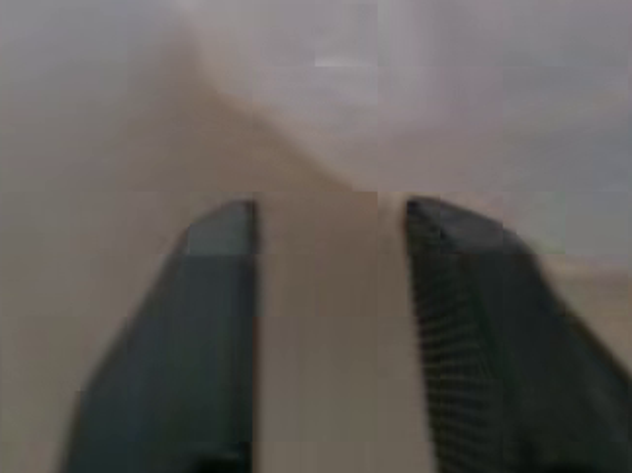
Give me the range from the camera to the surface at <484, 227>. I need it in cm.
8.4 cm.
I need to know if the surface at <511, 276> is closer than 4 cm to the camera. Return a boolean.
False
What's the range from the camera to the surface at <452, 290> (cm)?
7.6 cm.
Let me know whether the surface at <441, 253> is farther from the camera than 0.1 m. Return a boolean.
False
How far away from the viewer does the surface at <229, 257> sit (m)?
0.078 m.
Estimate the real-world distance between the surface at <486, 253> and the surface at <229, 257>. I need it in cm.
2.5 cm.
